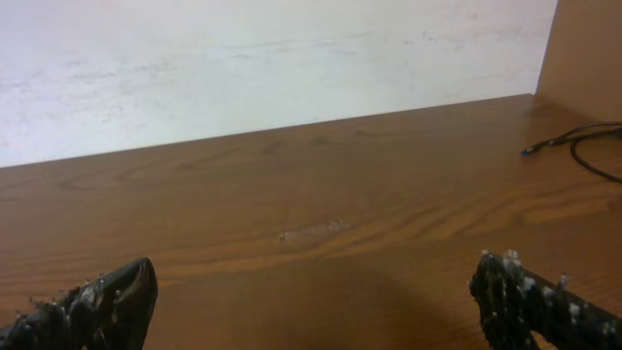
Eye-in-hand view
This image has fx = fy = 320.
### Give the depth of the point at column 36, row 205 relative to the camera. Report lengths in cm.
46.0 cm

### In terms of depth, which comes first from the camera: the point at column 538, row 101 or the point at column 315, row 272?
the point at column 315, row 272

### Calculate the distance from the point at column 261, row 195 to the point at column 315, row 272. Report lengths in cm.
15.5 cm

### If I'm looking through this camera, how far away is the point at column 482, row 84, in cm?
63.4 cm

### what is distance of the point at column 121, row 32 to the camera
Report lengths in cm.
50.4 cm

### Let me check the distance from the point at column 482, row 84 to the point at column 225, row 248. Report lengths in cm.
58.4 cm

